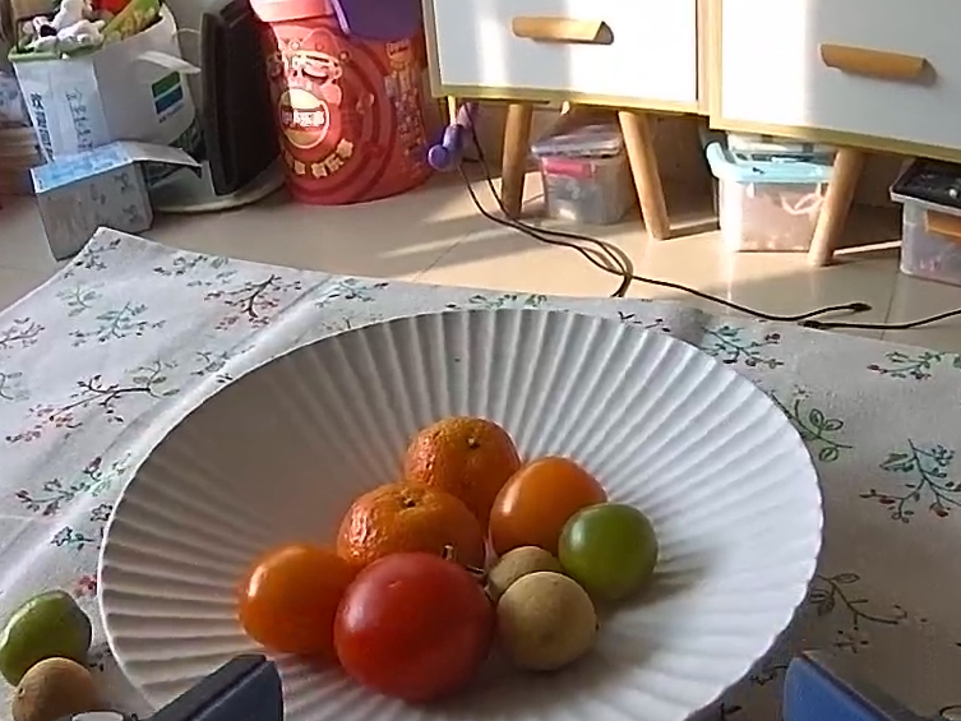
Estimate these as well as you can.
**What would you say the width of the soft ripe red tomato at pixel <415, 624> is, in cm?**
Approximately 3.8 cm

**What depth does the camera see the green fruit at pixel <606, 549> at, in cm?**
Approximately 25.5 cm

**The white ribbed bowl at pixel <273, 457> is how far from the camera, in cm?**
Approximately 31.1 cm

